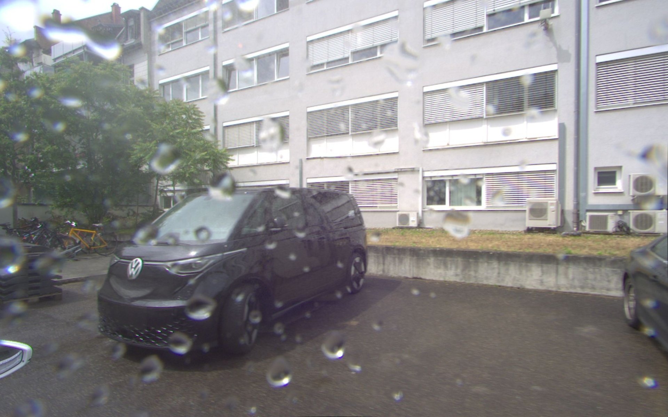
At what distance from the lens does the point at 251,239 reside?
12.6ft

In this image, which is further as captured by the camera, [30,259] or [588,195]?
[588,195]

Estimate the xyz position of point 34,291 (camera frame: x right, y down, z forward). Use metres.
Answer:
(-5.05, 1.25, 5.76)

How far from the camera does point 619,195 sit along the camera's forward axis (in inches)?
399

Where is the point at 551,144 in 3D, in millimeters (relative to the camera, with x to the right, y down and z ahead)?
(6941, -2182, 10941)

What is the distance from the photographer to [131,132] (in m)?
14.1

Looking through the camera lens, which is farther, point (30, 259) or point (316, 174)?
point (316, 174)

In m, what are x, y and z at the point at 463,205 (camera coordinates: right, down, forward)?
(4.76, -0.34, 12.59)

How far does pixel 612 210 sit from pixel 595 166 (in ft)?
4.47

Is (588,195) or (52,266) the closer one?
(52,266)

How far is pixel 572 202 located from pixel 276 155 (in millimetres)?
12034

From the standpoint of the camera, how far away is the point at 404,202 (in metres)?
13.3

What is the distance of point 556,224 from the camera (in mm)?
10539

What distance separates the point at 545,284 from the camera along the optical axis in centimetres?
640

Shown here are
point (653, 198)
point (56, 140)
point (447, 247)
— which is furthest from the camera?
point (56, 140)

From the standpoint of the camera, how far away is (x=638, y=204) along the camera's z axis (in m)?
9.95

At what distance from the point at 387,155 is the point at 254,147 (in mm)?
7101

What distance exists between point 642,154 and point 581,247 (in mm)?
5125

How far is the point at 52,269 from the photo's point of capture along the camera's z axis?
19.7 feet

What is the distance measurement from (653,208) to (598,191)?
1346 millimetres

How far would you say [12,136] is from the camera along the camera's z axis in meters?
11.8

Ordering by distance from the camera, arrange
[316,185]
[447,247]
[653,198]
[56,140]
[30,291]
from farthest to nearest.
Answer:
[316,185]
[56,140]
[653,198]
[447,247]
[30,291]

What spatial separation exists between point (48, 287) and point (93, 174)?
11171mm
